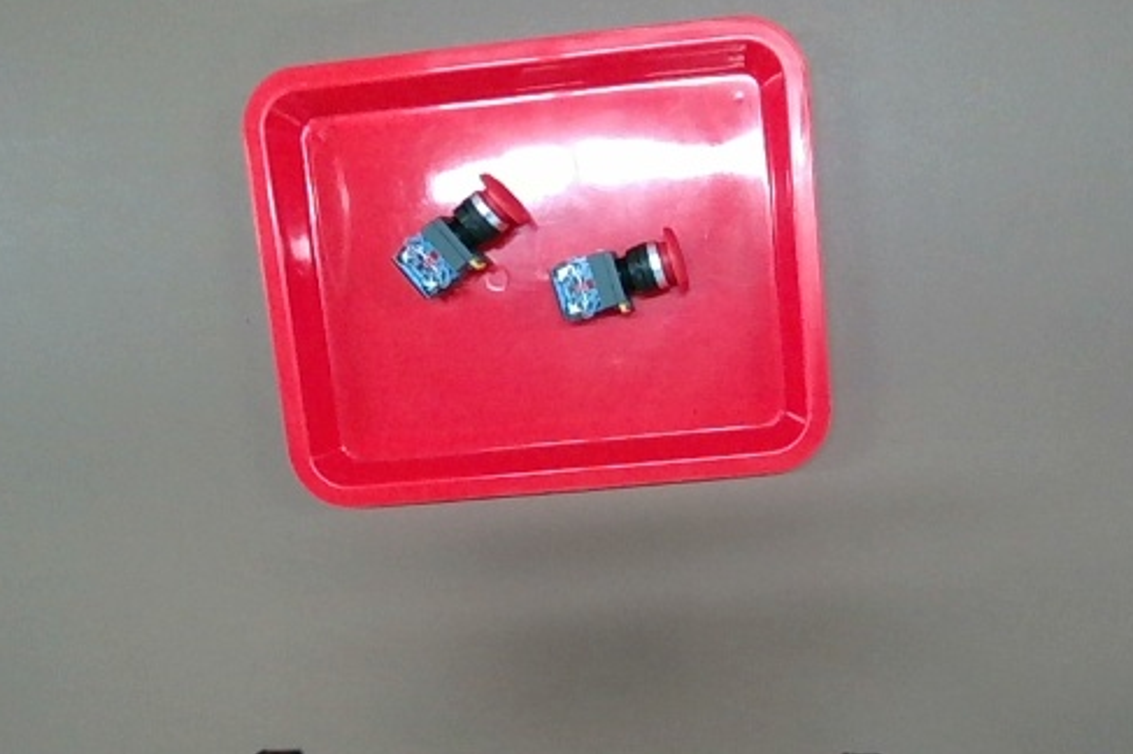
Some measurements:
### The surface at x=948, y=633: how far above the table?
approximately 0.0 centimetres

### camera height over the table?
approximately 56.6 centimetres

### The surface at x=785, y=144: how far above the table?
approximately 1.9 centimetres

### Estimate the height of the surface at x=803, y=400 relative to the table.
approximately 1.9 centimetres

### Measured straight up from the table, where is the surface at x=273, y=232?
approximately 2.7 centimetres

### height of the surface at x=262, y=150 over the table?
approximately 2.9 centimetres

